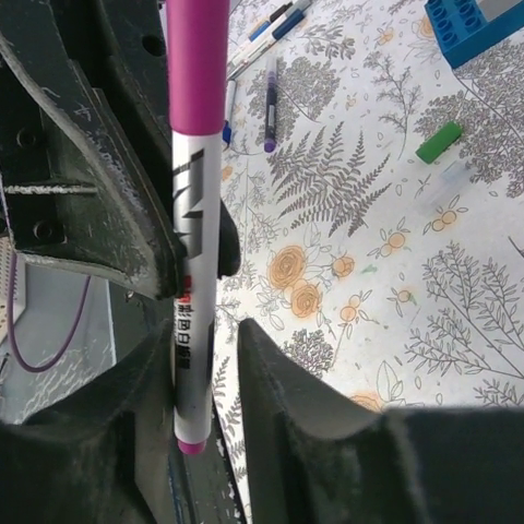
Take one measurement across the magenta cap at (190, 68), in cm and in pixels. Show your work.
Actual span: about 1.0 cm
Opposite edges: (168, 68), (226, 68)
Apparent span = 226 - 168 = 58 px
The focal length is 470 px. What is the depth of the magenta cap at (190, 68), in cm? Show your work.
Depth = focal length * actual span / apparent span = 470 * 1.0 / 58 = 8.1 cm
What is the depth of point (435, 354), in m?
0.28
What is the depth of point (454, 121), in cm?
33.0
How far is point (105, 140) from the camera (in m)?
0.12
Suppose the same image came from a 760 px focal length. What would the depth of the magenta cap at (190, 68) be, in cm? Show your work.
Depth = focal length * actual span / apparent span = 760 * 1.0 / 58 = 13.1 cm
